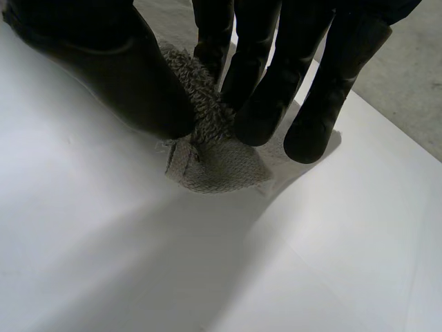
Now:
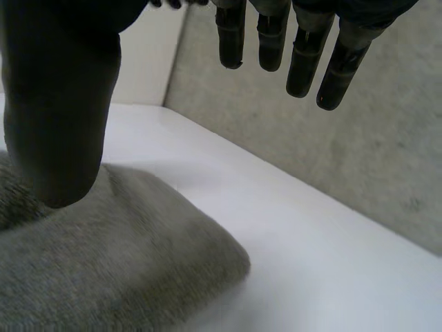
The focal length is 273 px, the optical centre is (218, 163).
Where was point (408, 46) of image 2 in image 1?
out of view
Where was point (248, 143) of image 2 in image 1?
out of view
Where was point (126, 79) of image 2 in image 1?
out of view
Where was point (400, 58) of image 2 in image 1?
out of view
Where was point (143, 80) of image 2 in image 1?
out of view
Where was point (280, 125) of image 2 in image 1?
out of view
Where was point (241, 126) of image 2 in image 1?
out of view
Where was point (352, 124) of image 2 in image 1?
out of view
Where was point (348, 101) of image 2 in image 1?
out of view
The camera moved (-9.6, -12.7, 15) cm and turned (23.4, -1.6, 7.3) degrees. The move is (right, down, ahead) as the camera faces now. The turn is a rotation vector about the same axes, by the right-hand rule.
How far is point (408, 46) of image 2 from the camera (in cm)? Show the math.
In image 1: out of view, so can't triangulate
Estimated depth ≈ 52.5 cm
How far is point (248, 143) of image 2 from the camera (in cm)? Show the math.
In image 1: out of view, so can't triangulate
Estimated depth ≈ 77.1 cm
